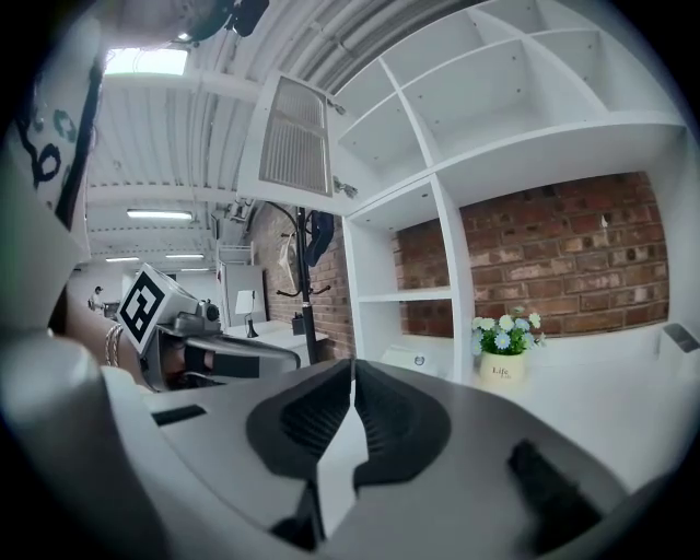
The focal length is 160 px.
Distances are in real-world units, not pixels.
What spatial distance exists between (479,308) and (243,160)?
2.672 feet

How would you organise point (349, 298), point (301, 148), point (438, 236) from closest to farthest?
point (301, 148)
point (438, 236)
point (349, 298)

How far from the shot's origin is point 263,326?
157.8cm

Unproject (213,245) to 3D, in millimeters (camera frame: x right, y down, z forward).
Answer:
(-4157, -995, 4047)

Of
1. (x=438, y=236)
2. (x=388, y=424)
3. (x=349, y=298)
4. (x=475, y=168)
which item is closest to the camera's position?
(x=388, y=424)

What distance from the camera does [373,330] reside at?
505 millimetres

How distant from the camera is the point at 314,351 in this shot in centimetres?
79.6

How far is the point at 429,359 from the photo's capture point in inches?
13.89

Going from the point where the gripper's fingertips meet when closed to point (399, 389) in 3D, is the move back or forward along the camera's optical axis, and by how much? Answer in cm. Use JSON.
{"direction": "back", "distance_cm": 3.9}

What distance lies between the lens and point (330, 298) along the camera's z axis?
1.107 meters

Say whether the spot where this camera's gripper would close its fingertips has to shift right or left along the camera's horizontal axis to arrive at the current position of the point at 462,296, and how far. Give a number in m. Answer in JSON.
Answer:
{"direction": "right", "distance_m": 0.228}

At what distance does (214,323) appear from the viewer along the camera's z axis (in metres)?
0.155

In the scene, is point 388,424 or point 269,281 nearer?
point 388,424

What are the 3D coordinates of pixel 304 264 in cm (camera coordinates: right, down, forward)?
(-23.9, -7.3, 80.4)

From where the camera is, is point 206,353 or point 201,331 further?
point 201,331

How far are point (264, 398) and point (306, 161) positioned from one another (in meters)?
0.544

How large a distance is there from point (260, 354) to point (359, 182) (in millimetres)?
611

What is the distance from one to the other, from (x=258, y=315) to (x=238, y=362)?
2341 mm

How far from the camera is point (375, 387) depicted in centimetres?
8.2

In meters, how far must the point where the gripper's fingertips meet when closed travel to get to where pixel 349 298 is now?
0.866

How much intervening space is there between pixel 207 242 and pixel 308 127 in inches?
211.75

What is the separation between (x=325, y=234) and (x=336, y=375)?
702 mm

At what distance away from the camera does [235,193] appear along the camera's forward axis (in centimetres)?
239.7

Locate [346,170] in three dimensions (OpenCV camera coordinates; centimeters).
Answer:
(-2.2, -37.9, 51.5)

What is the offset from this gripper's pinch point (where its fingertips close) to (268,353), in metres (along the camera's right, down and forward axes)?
(-0.067, 0.013, 0.022)

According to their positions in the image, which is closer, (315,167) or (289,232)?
(315,167)

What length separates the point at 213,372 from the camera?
102mm
